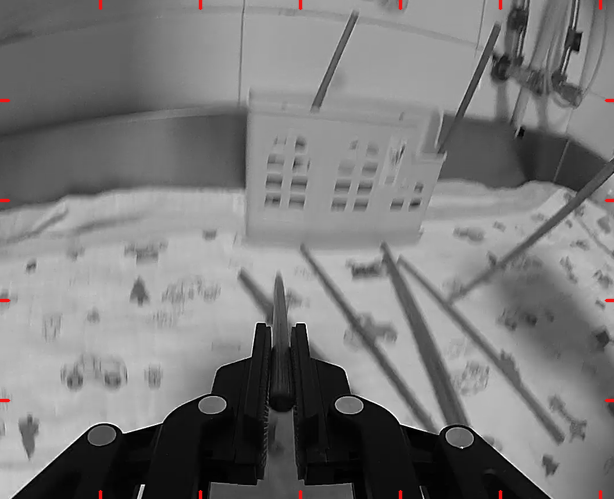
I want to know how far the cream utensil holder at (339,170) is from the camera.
About 31.1 cm.

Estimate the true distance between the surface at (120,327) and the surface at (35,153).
About 22.5 cm.

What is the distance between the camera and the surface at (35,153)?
About 29.5 cm.

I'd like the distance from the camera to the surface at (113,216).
About 34.2 cm.

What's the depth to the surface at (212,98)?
About 36.4 cm.

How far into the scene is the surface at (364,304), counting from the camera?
About 31.0 cm.

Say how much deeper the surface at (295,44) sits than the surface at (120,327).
About 10.2 cm.

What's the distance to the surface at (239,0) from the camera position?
About 30.4 cm.

